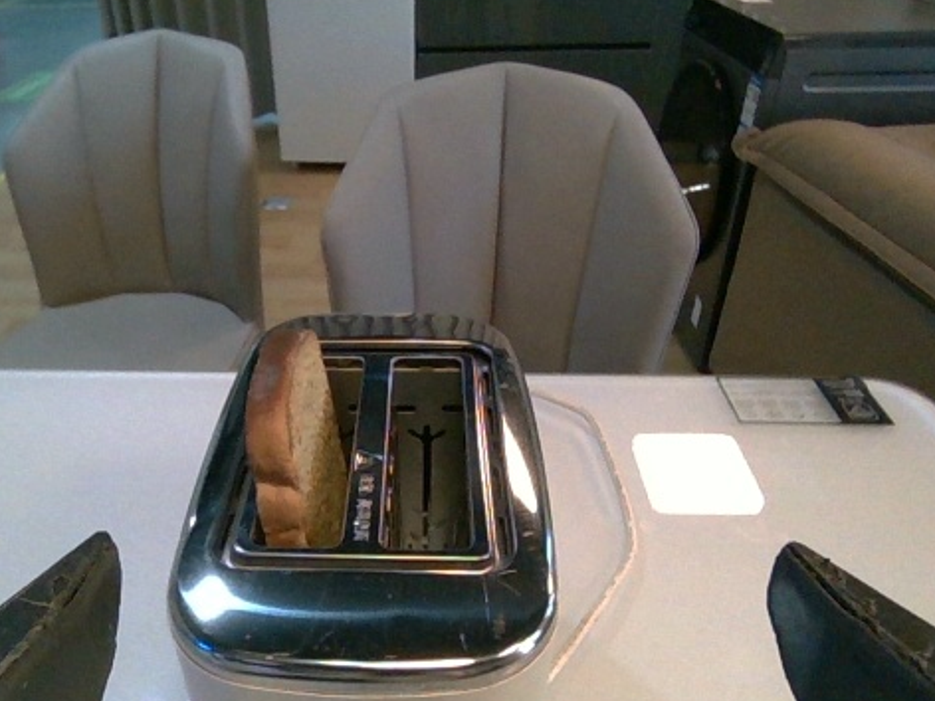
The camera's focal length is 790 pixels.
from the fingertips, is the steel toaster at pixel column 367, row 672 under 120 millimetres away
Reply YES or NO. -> NO.
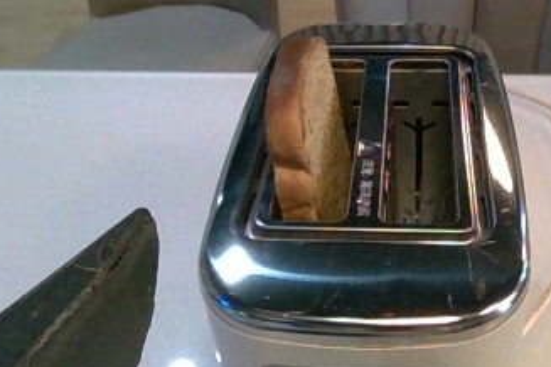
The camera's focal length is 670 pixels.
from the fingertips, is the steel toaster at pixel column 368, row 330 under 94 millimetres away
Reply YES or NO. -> NO.
